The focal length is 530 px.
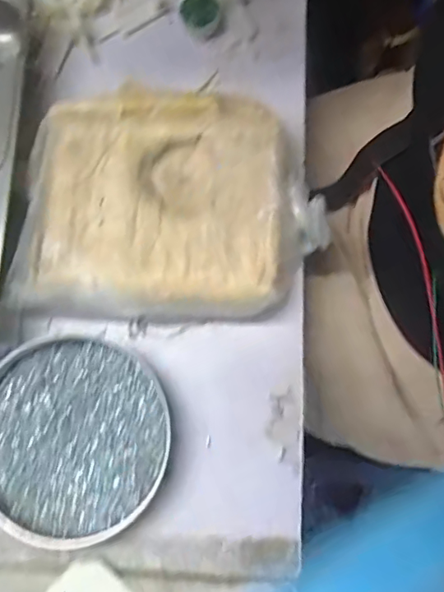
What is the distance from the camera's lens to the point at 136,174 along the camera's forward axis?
0.391 m

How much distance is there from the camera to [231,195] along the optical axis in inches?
15.02

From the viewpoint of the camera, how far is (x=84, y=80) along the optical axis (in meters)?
0.437

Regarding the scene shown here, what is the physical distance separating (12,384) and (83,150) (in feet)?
0.583

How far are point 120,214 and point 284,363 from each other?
162mm

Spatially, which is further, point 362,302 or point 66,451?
point 362,302

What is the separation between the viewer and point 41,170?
1.286 feet

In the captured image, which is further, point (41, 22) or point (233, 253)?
point (41, 22)

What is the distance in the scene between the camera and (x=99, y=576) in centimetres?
35.8

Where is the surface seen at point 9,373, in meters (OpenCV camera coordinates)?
(-0.152, 0.056, 0.376)

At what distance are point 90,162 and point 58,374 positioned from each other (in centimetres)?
15.7

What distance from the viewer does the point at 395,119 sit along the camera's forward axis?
47.9 centimetres

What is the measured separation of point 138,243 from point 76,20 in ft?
0.668

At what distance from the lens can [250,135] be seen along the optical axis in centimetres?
38.6

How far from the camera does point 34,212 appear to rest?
1.258 ft

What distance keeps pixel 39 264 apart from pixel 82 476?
152mm

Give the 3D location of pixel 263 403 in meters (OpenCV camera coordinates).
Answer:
(0.030, 0.078, 0.382)

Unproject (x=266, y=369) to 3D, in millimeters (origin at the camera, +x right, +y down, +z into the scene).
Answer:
(33, 54, 386)

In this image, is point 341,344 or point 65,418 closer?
point 65,418

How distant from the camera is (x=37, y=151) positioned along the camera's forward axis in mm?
394

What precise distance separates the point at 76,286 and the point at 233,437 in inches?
6.09
